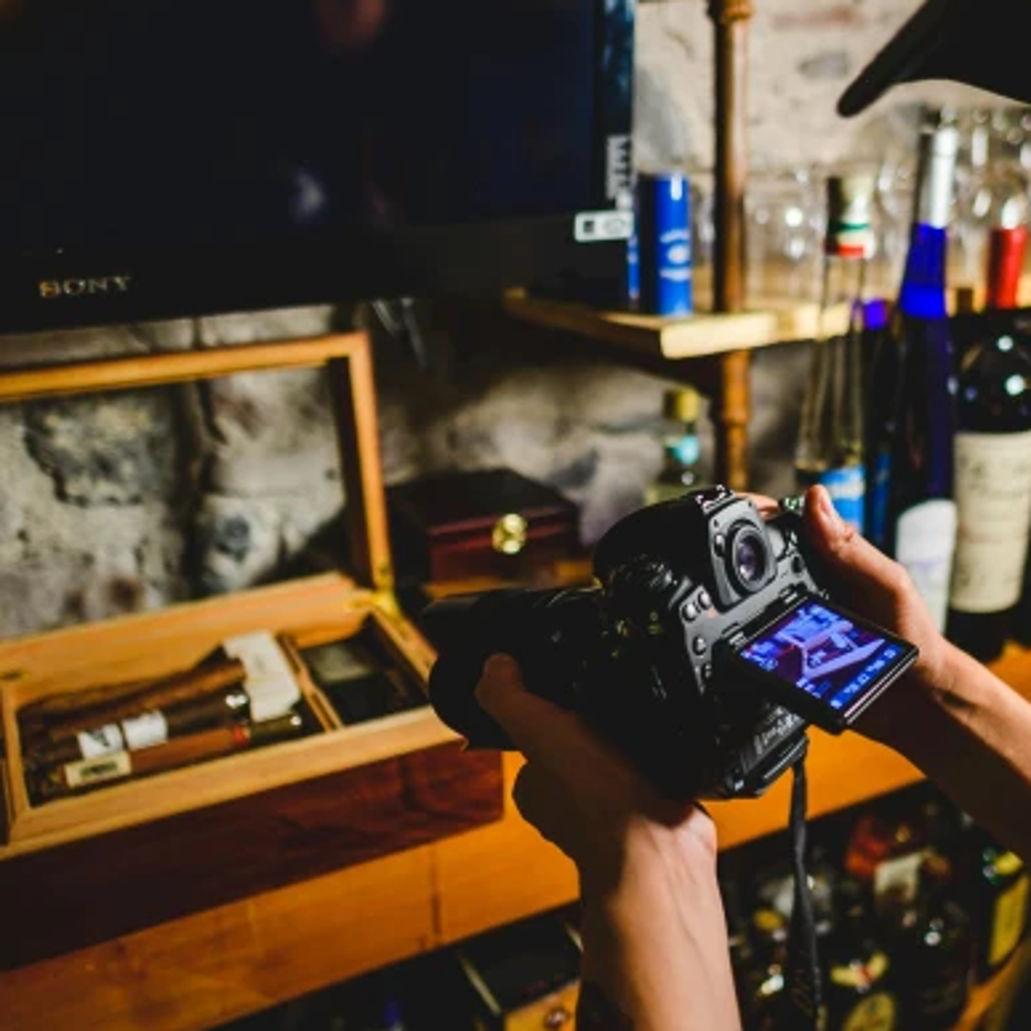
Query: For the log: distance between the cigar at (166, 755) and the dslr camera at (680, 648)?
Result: About 41.1 cm
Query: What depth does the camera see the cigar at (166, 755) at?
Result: About 89.0 cm
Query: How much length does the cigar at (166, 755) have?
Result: About 17.3 cm
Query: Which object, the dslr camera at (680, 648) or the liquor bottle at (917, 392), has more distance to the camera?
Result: The liquor bottle
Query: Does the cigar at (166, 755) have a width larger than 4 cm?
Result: No
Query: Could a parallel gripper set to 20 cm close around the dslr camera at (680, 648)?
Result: Yes
